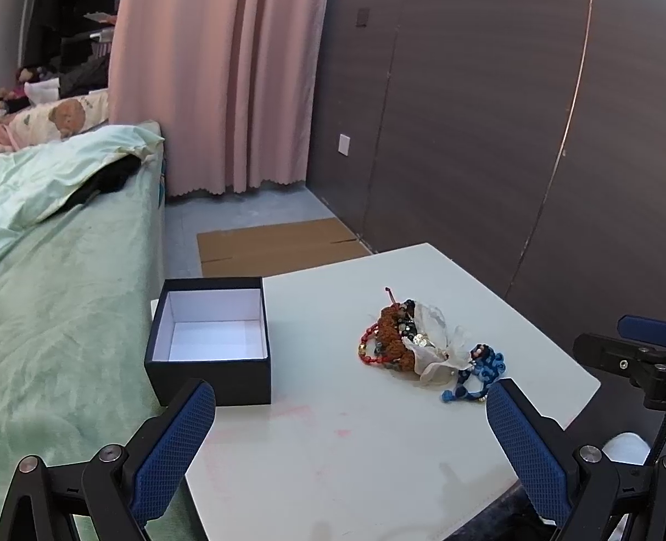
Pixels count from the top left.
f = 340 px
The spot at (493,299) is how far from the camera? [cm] 43.8 centimetres
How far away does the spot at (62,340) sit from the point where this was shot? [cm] 28.8 centimetres
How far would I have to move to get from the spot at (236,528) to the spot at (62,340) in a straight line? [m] 0.284 metres
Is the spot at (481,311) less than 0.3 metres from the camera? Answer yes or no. no
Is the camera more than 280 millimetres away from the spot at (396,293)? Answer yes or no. yes
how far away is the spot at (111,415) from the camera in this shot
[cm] 23.4 centimetres
